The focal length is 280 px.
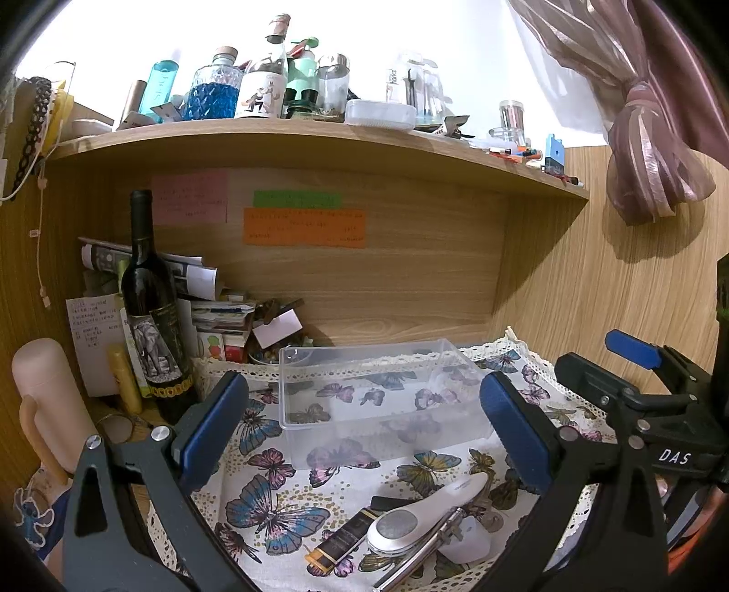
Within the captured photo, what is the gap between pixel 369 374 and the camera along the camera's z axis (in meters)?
0.45

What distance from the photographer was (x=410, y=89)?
37.8 centimetres

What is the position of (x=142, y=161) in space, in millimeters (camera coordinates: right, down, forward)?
(-295, -176, 253)

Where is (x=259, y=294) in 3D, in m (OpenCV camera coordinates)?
(-0.181, 0.001, 0.456)

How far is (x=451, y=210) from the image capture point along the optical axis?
0.51m

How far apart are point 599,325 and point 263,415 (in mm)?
517

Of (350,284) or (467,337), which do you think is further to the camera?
(467,337)

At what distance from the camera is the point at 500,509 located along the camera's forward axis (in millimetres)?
196

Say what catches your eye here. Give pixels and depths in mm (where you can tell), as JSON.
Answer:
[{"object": "butterfly-print cloth", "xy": [274, 506], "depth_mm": 199}, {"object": "dark wine bottle", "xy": [153, 314], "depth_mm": 239}, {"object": "wooden shelf", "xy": [319, 137], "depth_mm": 225}, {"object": "empty clear plastic bin", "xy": [378, 392]}, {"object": "pink flask", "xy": [46, 401]}]

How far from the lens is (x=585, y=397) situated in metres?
0.10

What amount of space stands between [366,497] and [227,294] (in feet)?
1.13

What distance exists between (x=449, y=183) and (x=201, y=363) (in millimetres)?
512

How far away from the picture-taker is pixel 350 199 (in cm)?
45.2

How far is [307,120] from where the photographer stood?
211 millimetres

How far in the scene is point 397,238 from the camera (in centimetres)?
49.6

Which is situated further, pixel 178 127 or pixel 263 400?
pixel 263 400

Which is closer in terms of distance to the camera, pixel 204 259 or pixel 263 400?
pixel 263 400

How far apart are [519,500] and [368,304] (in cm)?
40.5
